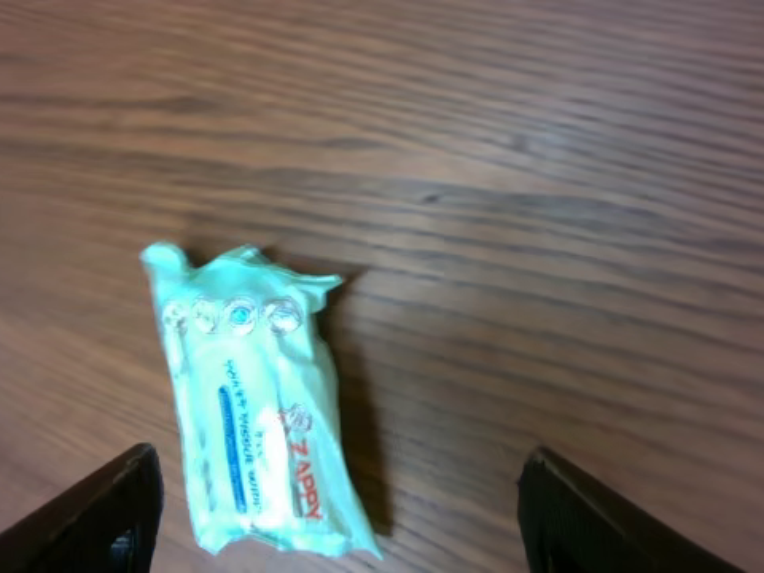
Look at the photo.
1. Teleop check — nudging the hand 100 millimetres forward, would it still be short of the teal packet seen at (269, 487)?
no
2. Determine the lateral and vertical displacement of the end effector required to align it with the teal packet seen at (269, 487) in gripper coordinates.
left: 24 millimetres and down: 70 millimetres
